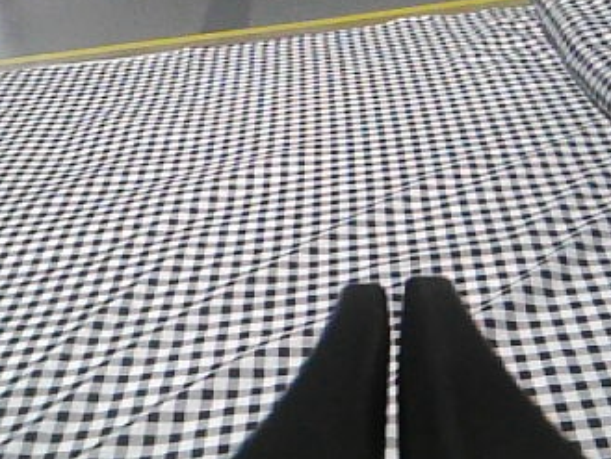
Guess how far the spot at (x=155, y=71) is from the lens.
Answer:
59.9in.
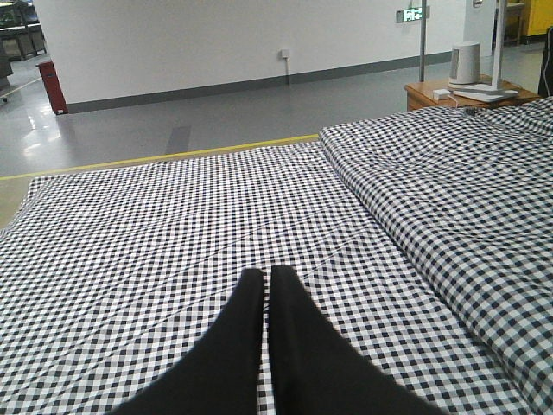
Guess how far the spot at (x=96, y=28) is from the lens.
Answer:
170.2in.
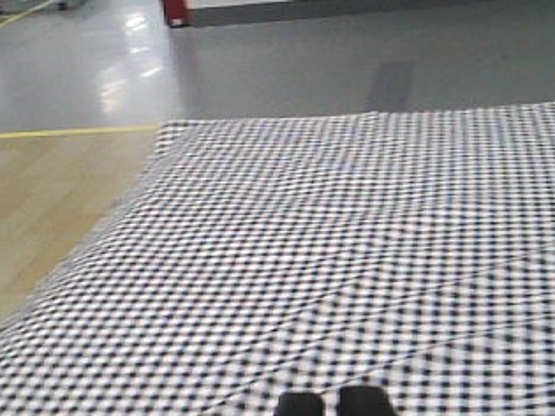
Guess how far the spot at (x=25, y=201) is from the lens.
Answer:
118.3in.
